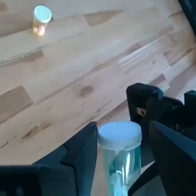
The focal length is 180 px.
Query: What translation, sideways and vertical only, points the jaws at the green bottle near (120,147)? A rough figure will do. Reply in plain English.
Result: Needs 0 cm left and 1 cm down to point at the green bottle near (120,147).
